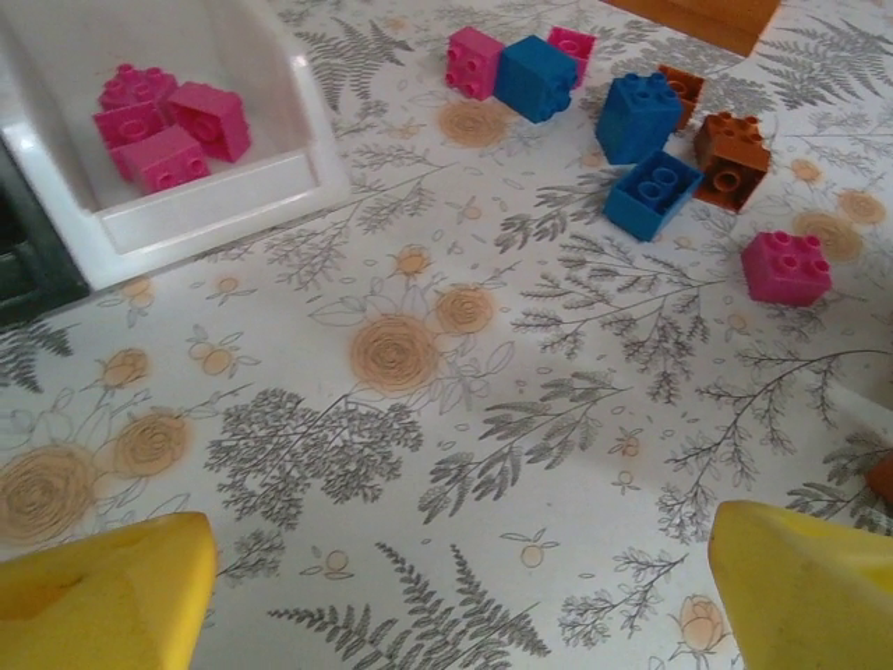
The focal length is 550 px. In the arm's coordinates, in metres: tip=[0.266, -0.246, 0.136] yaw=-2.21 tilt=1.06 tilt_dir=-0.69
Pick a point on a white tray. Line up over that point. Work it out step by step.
White tray: at (209, 210)
Spot straight below the gripper: (431, 624)
Error right in the image ≈ -0.102 m
Error up in the image ≈ 0.156 m
Image right, in the arm's axes = (cos(yaw), sin(yaw)) = (cos(-2.21), sin(-2.21)) = (-0.597, -0.803)
Image up, in the arm's axes = (-sin(yaw), cos(yaw)) = (0.803, -0.597)
Move = error right · image right + error up · image up = -0.102 · (-0.597, -0.803) + 0.156 · (0.803, -0.597) = (0.186, -0.011) m
New position = tip + move = (0.266, -0.246) + (0.186, -0.011) = (0.452, -0.257) m
Length of the move = √(0.186² + (-0.011)²) = 0.186 m
Lined up before moving (within 0.02 m)? 0.186 ≥ 0.02, so no
